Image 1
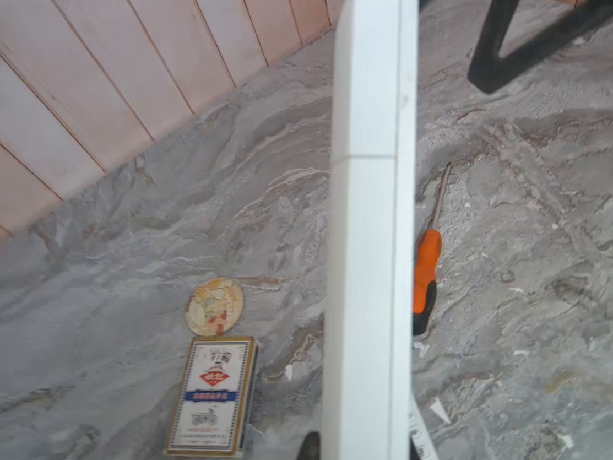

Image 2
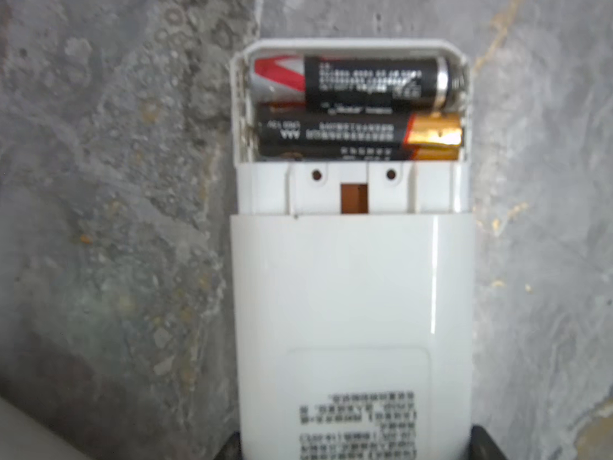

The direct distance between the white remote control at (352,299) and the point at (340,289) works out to 0.3 cm.
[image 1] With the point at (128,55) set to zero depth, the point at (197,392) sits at -19.4 cm.
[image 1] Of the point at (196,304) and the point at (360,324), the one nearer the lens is the point at (360,324).
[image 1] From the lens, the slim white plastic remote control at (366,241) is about 6.5 cm away.
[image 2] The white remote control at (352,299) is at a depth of 7.9 cm.
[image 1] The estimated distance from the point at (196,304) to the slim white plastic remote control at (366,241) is 35.0 cm.
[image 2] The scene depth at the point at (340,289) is 7.9 cm.
